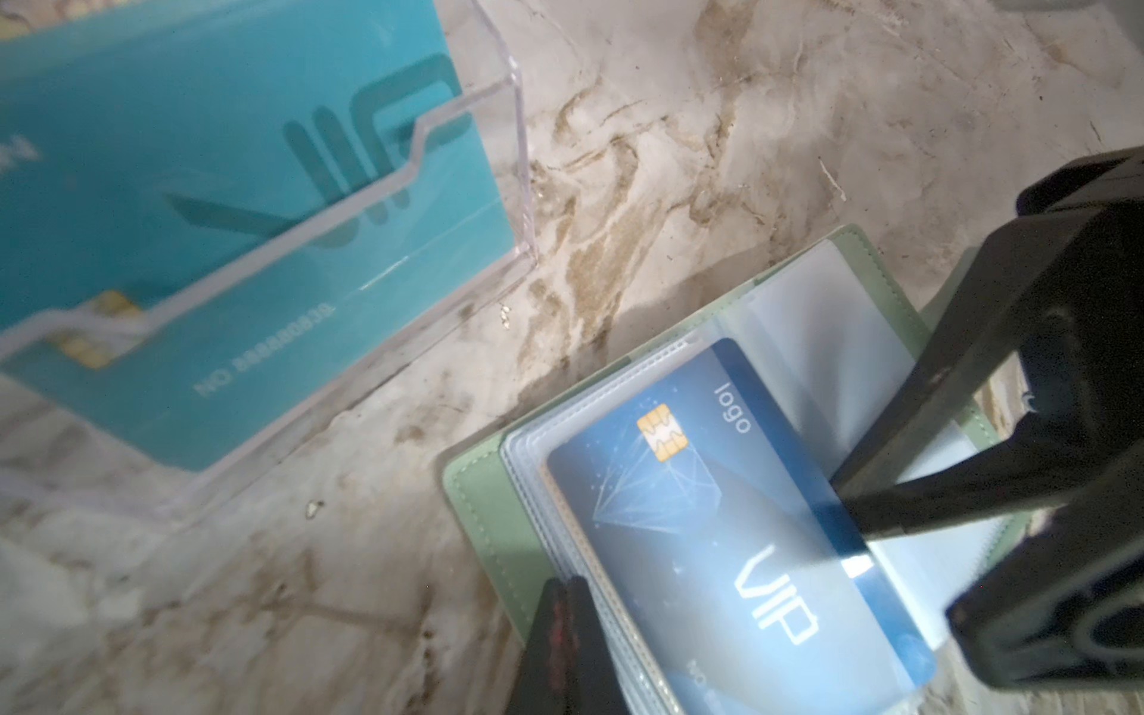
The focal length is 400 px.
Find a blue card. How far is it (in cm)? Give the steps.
Location: (752, 587)
Edges: (637, 626), (839, 502)
Size in pixels = sqrt((839 - 637)**2 + (626 - 502)**2) = 237 px
Physical size ~ 5.4 cm
Depth = focal length * physical size / size in pixels = 400 * 5.4 / 237 = 9.1 cm
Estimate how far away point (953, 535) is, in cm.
10.7
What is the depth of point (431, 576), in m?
0.095
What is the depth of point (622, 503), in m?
0.094
